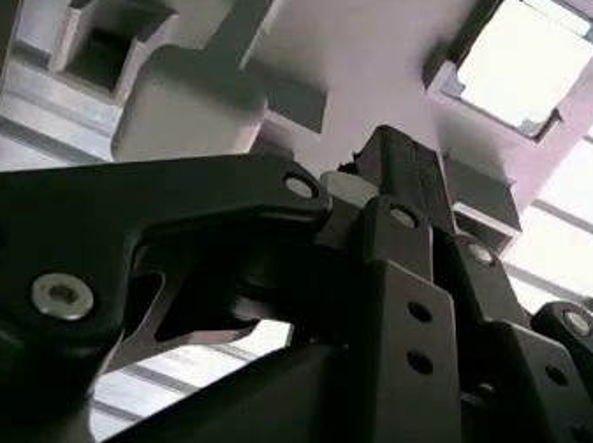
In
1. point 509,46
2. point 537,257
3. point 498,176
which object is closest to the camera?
point 509,46

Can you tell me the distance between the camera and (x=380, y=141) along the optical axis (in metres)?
0.15

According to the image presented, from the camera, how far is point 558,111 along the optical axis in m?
0.29

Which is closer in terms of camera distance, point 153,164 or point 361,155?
point 153,164

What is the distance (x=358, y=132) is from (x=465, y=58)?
6.0 centimetres

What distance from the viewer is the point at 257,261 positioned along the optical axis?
10.9 cm

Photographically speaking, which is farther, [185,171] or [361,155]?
[361,155]

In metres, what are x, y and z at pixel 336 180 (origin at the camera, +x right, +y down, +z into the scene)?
(0.008, -0.008, 0.135)

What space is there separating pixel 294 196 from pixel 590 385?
0.179ft

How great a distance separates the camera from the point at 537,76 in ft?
0.89

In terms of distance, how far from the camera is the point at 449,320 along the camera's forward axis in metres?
0.09

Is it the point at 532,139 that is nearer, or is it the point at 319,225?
the point at 319,225

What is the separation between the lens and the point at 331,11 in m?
0.28

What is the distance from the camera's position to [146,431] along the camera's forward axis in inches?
2.69

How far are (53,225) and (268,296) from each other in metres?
0.04

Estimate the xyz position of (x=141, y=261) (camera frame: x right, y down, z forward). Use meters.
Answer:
(-0.020, 0.005, 0.092)

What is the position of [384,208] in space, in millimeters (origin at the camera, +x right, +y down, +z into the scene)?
(15, -2, 118)

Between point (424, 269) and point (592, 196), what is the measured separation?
0.808 feet

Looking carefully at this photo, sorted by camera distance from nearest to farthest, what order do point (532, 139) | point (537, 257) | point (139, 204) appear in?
point (139, 204) → point (532, 139) → point (537, 257)

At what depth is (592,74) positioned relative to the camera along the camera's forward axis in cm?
28.2

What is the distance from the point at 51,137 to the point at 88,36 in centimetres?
7.4

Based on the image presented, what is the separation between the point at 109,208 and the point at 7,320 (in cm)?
2.4

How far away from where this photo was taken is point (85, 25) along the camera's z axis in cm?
26.6
